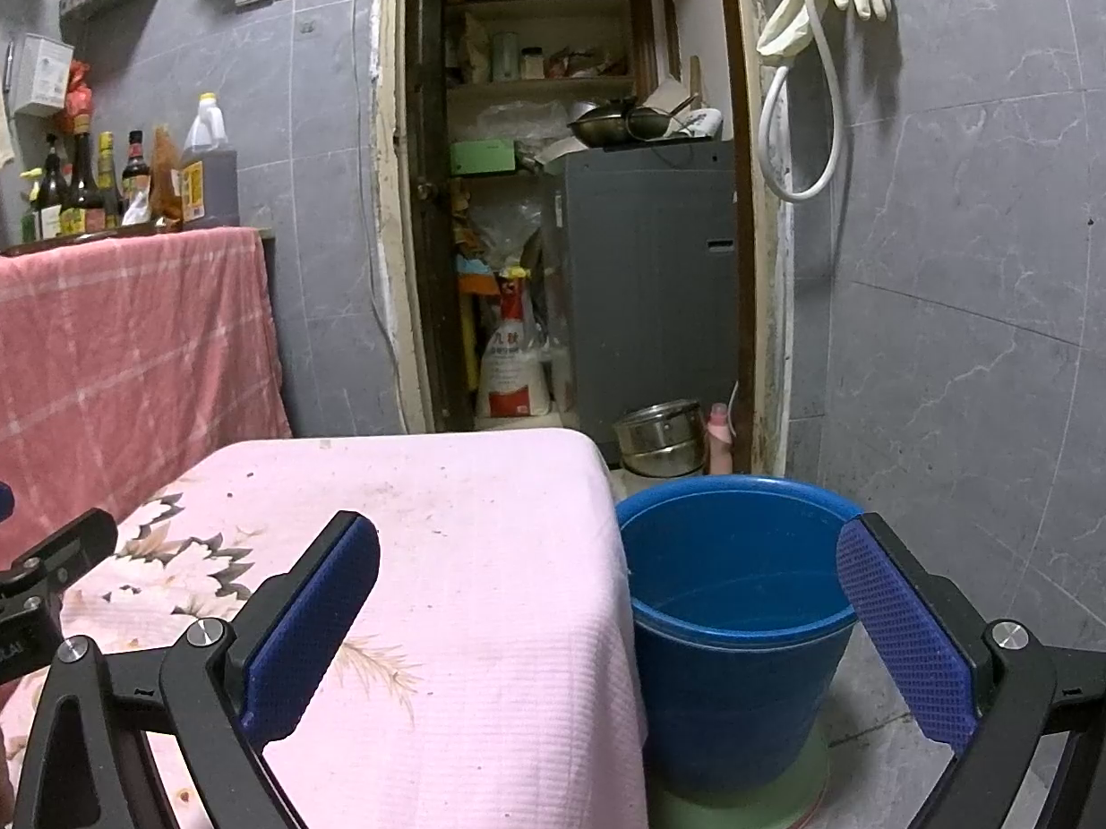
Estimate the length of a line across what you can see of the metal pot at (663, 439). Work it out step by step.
Actual span ≈ 20.0 cm
Edges: (620, 450), (705, 432)
Span in the image = sqrt((705 - 620)^2 + (450 - 432)^2) = 87 px
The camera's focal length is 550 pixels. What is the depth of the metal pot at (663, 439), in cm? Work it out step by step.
Distance from the camera = focal length * actual span / span in the image = 550 * 20.0 / 87 = 126.4 cm
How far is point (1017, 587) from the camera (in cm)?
54.1
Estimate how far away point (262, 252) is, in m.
0.797
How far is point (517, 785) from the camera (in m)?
0.186
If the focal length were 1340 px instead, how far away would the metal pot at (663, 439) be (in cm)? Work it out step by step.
Distance from the camera = focal length * actual span / span in the image = 1340 * 20.0 / 87 = 308.0 cm
